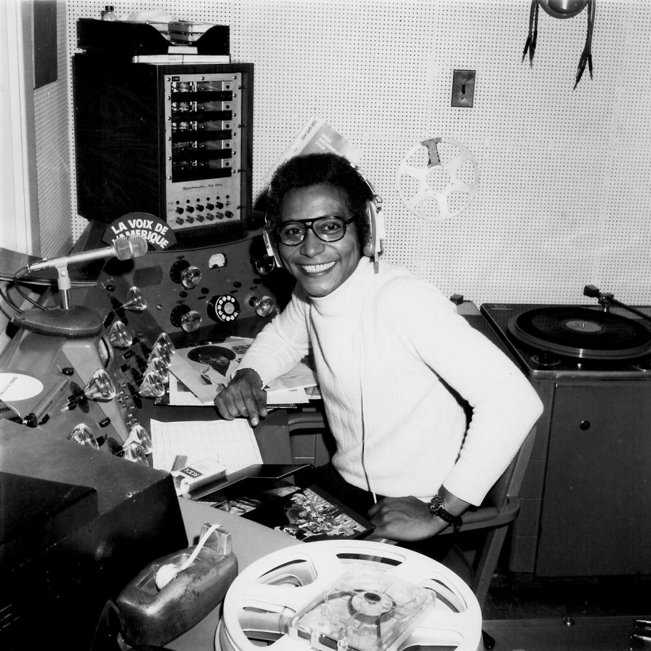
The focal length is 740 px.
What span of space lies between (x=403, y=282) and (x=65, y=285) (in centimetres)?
74

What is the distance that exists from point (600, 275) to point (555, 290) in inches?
7.0

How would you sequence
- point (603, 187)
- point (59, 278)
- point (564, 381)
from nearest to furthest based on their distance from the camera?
point (59, 278) < point (564, 381) < point (603, 187)

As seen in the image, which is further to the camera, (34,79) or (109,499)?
(34,79)

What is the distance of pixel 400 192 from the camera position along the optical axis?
8.80 ft

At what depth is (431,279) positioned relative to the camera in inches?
111

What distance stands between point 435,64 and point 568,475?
144 cm

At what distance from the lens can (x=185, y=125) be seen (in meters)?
2.14

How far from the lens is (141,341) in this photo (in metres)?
2.01

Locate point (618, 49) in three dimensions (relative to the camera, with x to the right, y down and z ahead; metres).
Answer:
(1.01, -0.96, 2.58)

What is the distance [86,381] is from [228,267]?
0.87 m

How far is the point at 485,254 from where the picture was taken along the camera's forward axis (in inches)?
110

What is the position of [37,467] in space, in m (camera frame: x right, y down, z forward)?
(-0.36, 0.18, 0.93)

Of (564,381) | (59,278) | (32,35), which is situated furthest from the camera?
(564,381)

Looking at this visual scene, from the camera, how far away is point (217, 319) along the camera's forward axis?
2.31 m

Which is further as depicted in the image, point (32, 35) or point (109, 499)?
point (32, 35)

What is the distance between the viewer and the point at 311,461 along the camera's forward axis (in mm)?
2439

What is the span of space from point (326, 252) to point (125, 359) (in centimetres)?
57

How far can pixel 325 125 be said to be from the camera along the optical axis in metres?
2.60

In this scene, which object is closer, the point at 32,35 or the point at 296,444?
the point at 32,35

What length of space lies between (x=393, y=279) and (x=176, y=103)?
0.82 meters

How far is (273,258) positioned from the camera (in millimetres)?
2316

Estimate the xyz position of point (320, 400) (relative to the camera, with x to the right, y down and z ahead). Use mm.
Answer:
(-13, 207, 2053)
